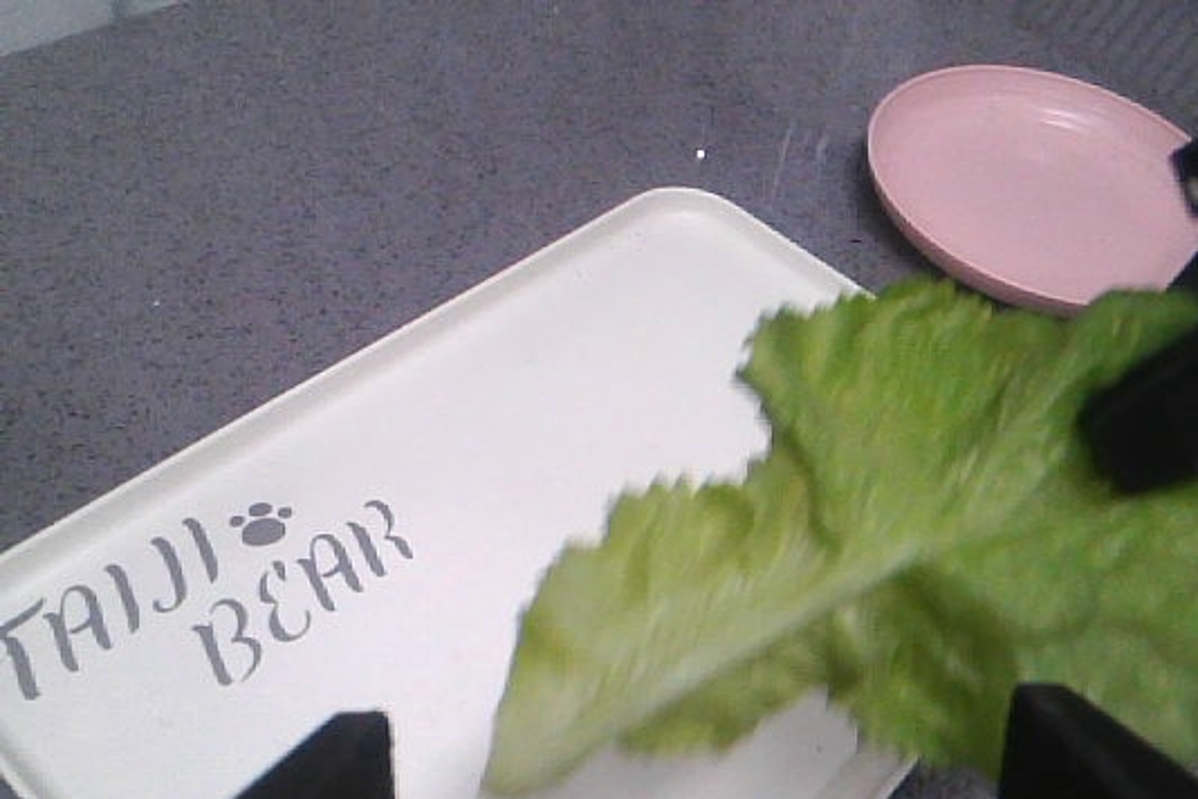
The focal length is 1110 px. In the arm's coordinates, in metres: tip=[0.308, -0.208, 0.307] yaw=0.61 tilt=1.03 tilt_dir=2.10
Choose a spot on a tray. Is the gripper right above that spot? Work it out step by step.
Tray: at (360, 452)
Spot straight below the gripper: below the image
Gap right in the image: about -0.092 m
Gap up in the image: about 0.224 m
Image right, in the arm's axes = (cos(yaw), sin(yaw)) = (cos(0.61), sin(0.61)) = (0.820, 0.573)
Image up, in the arm's axes = (-sin(yaw), cos(yaw)) = (-0.573, 0.820)
Move = gap right * image right + gap up * image up = -0.092 * (0.820, 0.573) + 0.224 * (-0.573, 0.820) = (-0.204, 0.131) m
Goal = tip + move = (0.308, -0.208) + (-0.204, 0.131) = (0.104, -0.077) m
Length of the move = sqrt((-0.204)^2 + 0.131^2) = 0.242 m
Lined up (within 0.02 m)? 0.242 >= 0.02, so no
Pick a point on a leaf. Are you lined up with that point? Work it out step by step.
Leaf: at (898, 548)
Spot straight below the gripper: below the image
Gap right in the image: about 0.047 m
Gap up in the image: about 0.069 m
Image right, in the arm's axes = (cos(yaw), sin(yaw)) = (cos(0.61), sin(0.61)) = (0.820, 0.573)
Image up, in the arm's axes = (-sin(yaw), cos(yaw)) = (-0.573, 0.820)
Move = gap right * image right + gap up * image up = 0.047 * (0.820, 0.573) + 0.069 * (-0.573, 0.820) = (-0.001, 0.084) m
Goal = tip + move = (0.308, -0.208) + (-0.001, 0.084) = (0.307, -0.124) m
Length of the move = sqrt((-0.001)^2 + 0.084^2) = 0.084 m
Lined up (within 0.02 m)? 0.084 >= 0.02, so no
